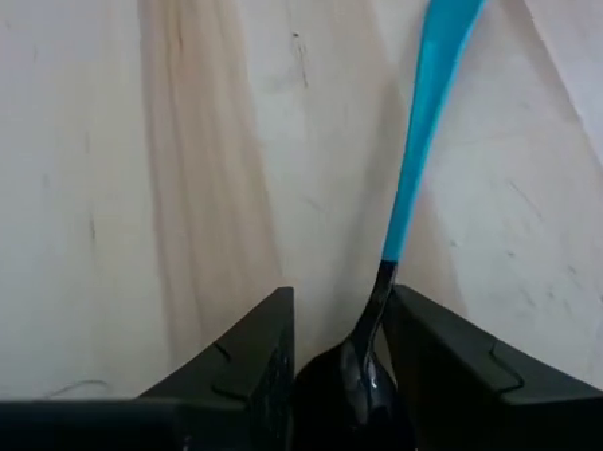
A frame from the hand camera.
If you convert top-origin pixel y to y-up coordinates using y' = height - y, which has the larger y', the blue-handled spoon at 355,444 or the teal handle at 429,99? The teal handle
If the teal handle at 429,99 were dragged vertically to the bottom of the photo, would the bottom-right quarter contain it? Yes
